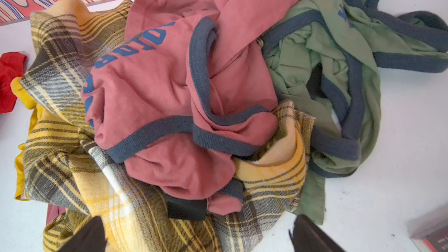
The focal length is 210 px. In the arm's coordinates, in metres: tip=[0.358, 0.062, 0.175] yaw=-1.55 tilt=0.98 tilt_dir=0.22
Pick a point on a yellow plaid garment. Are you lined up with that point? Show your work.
Yellow plaid garment: at (185, 250)
Where the gripper would land if lowered straight down: (230, 226)
Error right in the picture ≈ -0.037 m
Error up in the picture ≈ -0.016 m
Picture right, in the arm's axes = (cos(yaw), sin(yaw)) = (cos(-1.55), sin(-1.55)) = (0.021, -1.000)
Picture up, in the arm's axes = (-sin(yaw), cos(yaw)) = (1.000, 0.021)
Move = error right · picture right + error up · picture up = -0.037 · (0.021, -1.000) + (-0.016) · (1.000, 0.021) = (-0.017, 0.037) m
Goal = tip + move = (0.358, 0.062) + (-0.017, 0.037) = (0.341, 0.099) m
Length of the move = √((-0.017)² + 0.037²) = 0.041 m
Lined up (within 0.02 m)? 0.041 ≥ 0.02, so no
